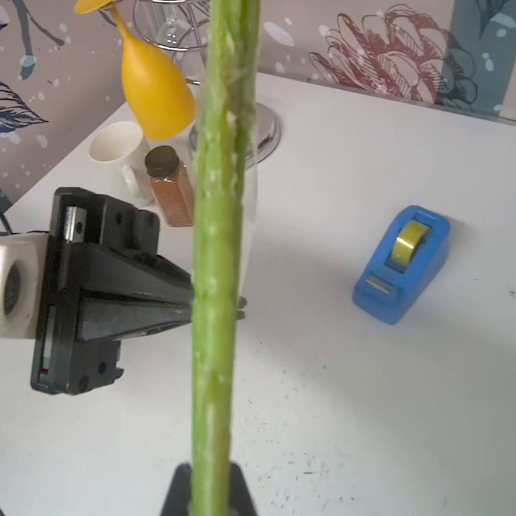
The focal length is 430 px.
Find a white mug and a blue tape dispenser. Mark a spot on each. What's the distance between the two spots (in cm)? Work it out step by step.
White mug: at (127, 179), depth ~ 57.4 cm
Blue tape dispenser: at (408, 259), depth ~ 44.1 cm
Gap across the image ~ 32.7 cm
Depth gap = 57.4 - 44.1 = 13.3 cm
Total distance = sqrt(gap across the image**2 + depth gap**2) = sqrt(32.7**2 + 13.3**2) = 35.3 cm
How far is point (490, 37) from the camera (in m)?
0.565
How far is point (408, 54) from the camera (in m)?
0.647
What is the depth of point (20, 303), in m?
0.174
